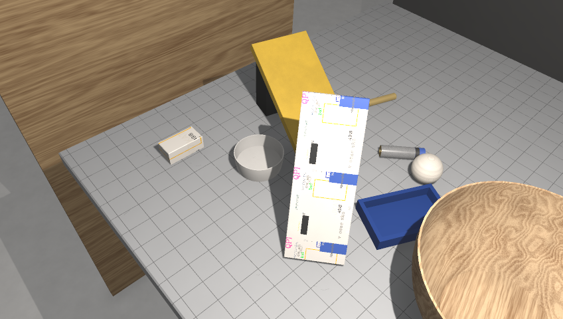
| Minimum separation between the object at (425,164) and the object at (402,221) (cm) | 0.3 |
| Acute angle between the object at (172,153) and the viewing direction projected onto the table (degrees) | 47 |
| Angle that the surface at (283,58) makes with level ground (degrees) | 31 |
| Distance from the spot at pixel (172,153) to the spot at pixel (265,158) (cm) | 13.2 |
